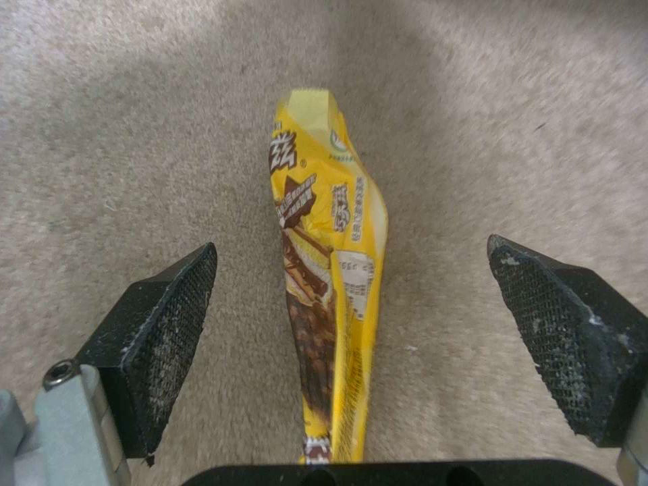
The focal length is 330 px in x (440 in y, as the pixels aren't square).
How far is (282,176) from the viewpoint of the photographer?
202 mm

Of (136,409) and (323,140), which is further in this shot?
(323,140)

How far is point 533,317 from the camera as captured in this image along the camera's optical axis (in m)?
0.098

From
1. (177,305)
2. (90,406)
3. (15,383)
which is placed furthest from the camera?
(15,383)

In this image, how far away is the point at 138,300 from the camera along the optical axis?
8.6 centimetres

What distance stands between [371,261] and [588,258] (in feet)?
0.582

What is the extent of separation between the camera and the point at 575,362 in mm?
82

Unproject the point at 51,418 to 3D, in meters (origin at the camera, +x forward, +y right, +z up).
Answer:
(0.063, -0.052, -0.025)

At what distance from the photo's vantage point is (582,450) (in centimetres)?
17.8

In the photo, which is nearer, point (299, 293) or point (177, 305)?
point (177, 305)

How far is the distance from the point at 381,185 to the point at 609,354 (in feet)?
0.613

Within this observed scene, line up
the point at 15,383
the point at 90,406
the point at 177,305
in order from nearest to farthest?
1. the point at 90,406
2. the point at 177,305
3. the point at 15,383

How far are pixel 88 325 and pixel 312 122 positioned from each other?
0.523 ft

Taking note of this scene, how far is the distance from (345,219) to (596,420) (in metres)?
0.132

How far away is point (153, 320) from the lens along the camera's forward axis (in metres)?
0.081

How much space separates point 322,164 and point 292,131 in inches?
1.02

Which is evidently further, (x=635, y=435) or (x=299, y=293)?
(x=299, y=293)

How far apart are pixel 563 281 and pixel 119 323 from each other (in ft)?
0.380

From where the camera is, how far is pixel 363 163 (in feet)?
0.850

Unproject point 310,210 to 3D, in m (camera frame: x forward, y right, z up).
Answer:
(0.192, -0.007, 0.014)

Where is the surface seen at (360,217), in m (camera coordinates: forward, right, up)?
(0.192, 0.021, 0.011)

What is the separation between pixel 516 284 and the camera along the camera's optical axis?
106 mm

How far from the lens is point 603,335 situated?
0.074 m
